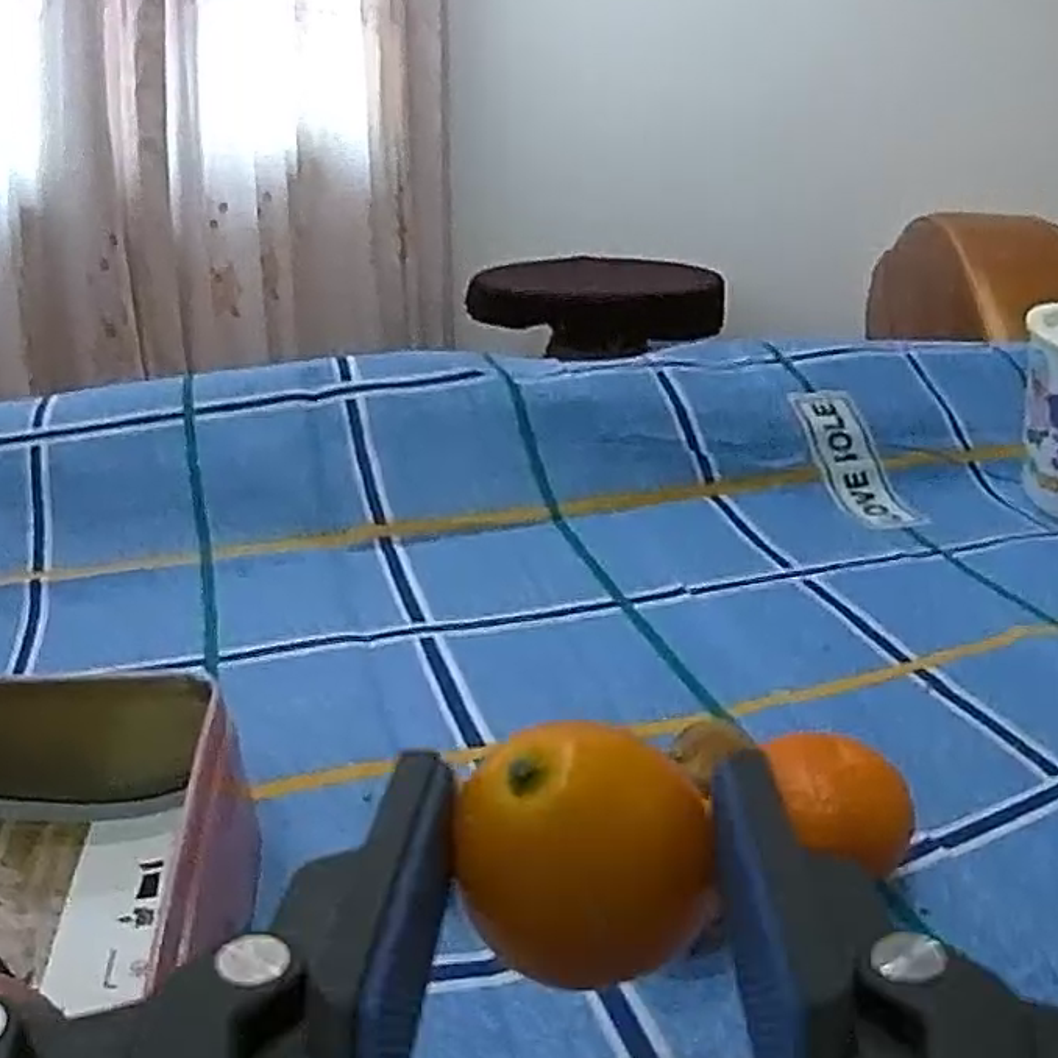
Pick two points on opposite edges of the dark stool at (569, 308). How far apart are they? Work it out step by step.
Physical span ≈ 59.0 cm
Opposite edges: (464, 308), (726, 308)
Span in the image = 726 − 464 = 262 px
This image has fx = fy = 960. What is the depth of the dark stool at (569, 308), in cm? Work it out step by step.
Distance = focal length × physical span ÷ span in the image = 960 × 59.0 ÷ 262 = 216.2 cm
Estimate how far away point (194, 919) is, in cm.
16.6
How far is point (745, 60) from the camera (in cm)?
225.8
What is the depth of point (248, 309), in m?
1.704
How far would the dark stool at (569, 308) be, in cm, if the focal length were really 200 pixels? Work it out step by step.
Distance = focal length × physical span ÷ span in the image = 200 × 59.0 ÷ 262 = 45.0 cm
